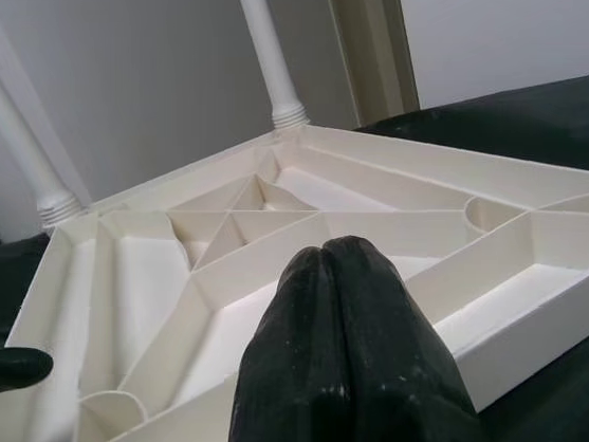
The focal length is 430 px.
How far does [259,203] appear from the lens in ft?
1.247

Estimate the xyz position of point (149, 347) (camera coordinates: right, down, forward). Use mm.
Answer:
(-65, 57, 192)

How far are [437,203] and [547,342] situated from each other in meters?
0.126

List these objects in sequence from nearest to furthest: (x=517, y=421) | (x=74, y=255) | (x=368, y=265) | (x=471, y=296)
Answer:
1. (x=368, y=265)
2. (x=517, y=421)
3. (x=471, y=296)
4. (x=74, y=255)

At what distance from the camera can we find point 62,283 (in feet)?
1.103

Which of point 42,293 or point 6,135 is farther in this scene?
point 6,135

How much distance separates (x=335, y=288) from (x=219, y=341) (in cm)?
16.1

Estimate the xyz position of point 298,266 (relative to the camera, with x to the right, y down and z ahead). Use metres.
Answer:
(0.001, 0.009, 0.082)

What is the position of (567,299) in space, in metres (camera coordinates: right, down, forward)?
(0.091, 0.026, 0.142)

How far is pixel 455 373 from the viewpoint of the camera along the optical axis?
0.062 metres

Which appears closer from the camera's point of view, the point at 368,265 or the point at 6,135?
the point at 368,265

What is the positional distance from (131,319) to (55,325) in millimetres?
73

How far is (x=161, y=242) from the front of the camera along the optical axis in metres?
0.365

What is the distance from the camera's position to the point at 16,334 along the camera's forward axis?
0.241m

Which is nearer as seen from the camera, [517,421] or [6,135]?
[517,421]

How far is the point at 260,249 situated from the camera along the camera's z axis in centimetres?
25.2

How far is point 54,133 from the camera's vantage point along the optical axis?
2.904 ft

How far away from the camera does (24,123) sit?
501mm

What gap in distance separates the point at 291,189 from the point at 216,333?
0.652 ft

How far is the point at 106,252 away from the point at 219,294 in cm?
15.9

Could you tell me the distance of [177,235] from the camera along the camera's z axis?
1.187ft

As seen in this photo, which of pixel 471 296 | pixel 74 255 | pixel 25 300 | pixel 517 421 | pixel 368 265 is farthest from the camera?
pixel 74 255

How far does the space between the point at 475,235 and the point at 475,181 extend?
0.184 ft
